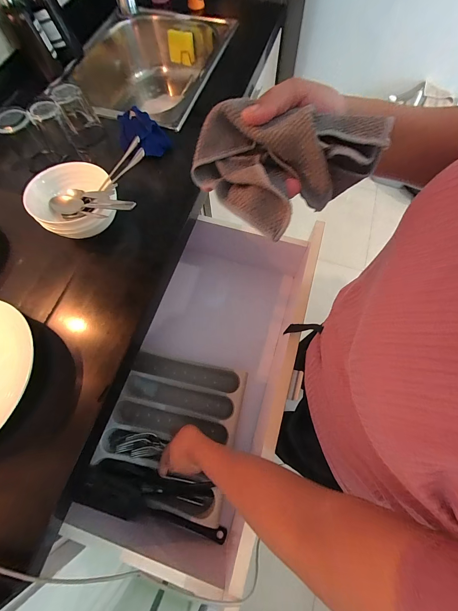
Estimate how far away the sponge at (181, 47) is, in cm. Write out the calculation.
Edge pixels: (181, 30), (181, 64)
Actual span across the line of sight: about 10.5 cm
Span in the image = 64 - 30 = 34 px
Focal length: about 270 px
Distance = focal length * actual span / span in the image = 270 * 10.5 / 34 = 83.4 cm
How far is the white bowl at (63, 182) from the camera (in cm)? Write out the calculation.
Edge pixels: (26, 211), (115, 211)
Actual span across the line of sight: about 15.7 cm
Span in the image = 115 - 26 = 89 px
Distance = focal length * actual span / span in the image = 270 * 15.7 / 89 = 47.6 cm
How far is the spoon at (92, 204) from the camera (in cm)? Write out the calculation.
Edge pixels: (49, 206), (136, 204)
Actual span across the line of sight: about 14.5 cm
Span in the image = sqrt((136 - 49)^2 + (206 - 204)^2) = 87 px
Distance = focal length * actual span / span in the image = 270 * 14.5 / 87 = 45.0 cm
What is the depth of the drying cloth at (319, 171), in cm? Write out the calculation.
Edge pixels: (196, 145), (389, 145)
Actual span across the line of sight: about 16.6 cm
Span in the image = 389 - 196 = 193 px
Distance = focal length * actual span / span in the image = 270 * 16.6 / 193 = 23.2 cm
